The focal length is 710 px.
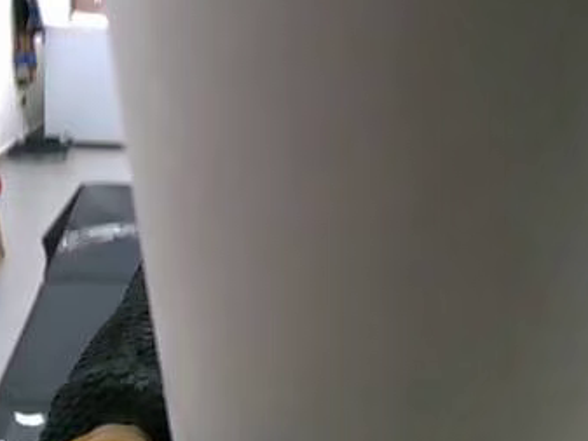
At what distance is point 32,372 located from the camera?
0.52m

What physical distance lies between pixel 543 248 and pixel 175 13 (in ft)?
0.11

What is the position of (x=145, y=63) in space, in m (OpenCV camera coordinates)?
(-0.012, -0.013, 0.058)

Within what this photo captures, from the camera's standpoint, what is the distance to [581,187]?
2.06 inches

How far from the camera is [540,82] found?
0.165 feet

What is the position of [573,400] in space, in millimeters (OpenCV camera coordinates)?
(22, 14, 58)

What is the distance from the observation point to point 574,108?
5.1 centimetres

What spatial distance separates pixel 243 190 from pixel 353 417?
0.02m

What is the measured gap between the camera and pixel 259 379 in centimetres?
6.2

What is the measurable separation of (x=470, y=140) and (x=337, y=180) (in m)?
0.01

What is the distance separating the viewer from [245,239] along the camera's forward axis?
58mm

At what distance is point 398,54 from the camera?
0.05 metres

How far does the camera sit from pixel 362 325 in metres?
0.06

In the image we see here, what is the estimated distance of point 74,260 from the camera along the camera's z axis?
73.2 cm

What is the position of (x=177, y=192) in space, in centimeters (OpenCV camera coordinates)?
(-1.0, -0.3, 6.1)

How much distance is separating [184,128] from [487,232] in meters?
0.03
